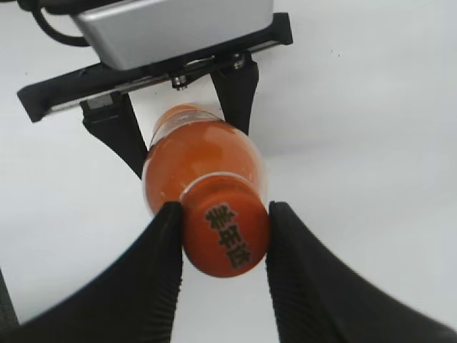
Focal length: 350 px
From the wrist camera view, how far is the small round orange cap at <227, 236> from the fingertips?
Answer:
About 0.5 inches straight-line.
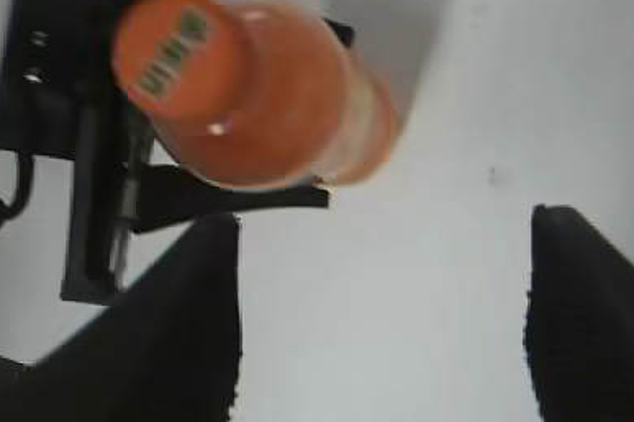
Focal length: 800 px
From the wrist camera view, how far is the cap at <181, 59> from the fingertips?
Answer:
About 3.3 inches straight-line.
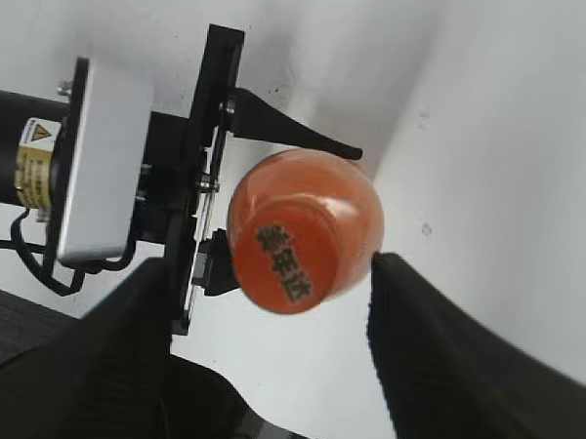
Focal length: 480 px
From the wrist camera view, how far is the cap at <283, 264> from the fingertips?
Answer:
About 0.4 inches straight-line.
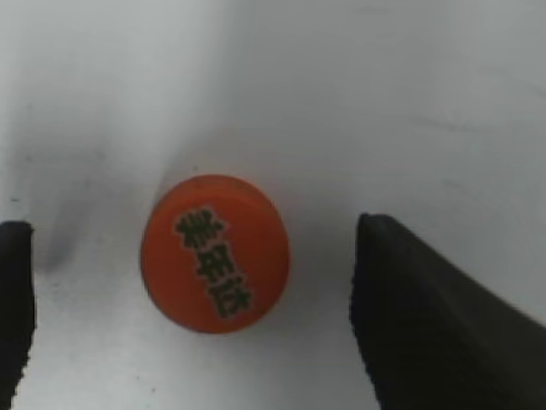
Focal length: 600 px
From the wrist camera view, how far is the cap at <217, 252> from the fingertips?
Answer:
About 0.5 inches straight-line.
